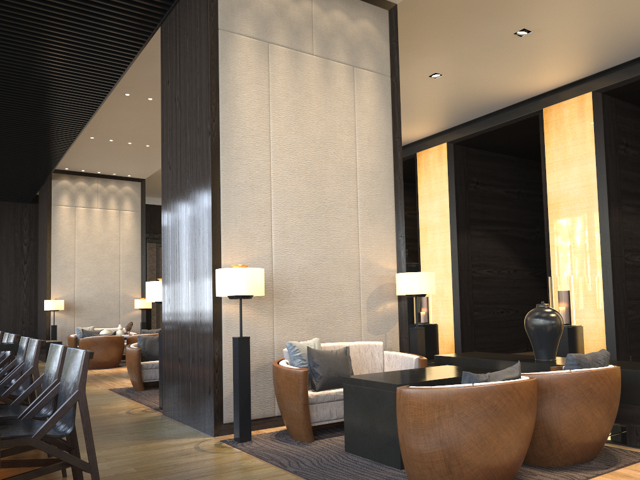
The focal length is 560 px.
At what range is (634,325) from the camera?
8364 millimetres

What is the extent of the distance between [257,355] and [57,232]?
30.1ft

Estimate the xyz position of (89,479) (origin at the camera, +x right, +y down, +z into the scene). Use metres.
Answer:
(-1.40, 1.45, 3.30)

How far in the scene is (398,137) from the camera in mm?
5850

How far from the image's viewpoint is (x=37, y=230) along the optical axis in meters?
14.7

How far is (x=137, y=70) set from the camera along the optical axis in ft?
24.5

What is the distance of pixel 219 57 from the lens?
189 inches

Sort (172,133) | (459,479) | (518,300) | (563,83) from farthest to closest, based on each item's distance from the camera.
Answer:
(518,300) > (563,83) > (172,133) > (459,479)

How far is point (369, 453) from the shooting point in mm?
3574

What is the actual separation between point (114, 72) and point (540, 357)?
19.0 feet

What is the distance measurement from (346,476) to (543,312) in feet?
7.60

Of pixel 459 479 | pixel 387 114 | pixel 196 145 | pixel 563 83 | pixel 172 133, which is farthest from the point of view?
pixel 563 83

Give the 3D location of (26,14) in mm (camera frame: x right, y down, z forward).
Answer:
(-2867, -2202, 5603)

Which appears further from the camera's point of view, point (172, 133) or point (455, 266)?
point (455, 266)

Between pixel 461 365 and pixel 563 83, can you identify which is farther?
pixel 563 83

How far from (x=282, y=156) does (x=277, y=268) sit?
1010 mm

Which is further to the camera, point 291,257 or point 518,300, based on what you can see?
point 518,300

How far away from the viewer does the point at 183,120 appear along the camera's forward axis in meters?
5.19

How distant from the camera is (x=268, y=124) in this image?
16.4 feet

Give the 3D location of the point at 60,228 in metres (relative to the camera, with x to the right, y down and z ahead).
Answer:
(-5.66, -0.24, 12.20)

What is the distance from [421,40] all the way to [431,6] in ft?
2.58

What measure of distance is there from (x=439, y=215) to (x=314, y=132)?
6.26 metres

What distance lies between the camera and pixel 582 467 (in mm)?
3274
